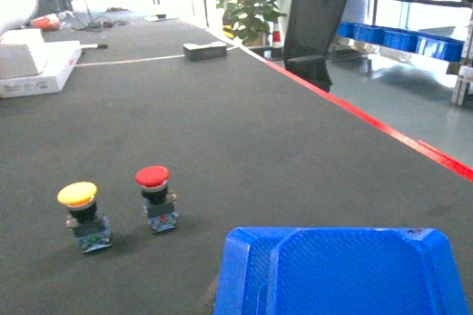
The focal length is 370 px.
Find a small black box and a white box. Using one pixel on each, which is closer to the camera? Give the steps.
Small black box: at (204, 52), depth ≈ 127.8 cm
White box: at (33, 67), depth ≈ 95.4 cm
Comparison: 95.4 < 127.8
Closer to the camera: white box
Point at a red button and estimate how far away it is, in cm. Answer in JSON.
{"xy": [156, 198], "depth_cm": 44.2}
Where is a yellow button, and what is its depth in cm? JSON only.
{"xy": [81, 213], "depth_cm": 41.0}
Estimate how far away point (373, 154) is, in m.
0.66
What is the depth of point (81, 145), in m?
0.71
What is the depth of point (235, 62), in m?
1.25
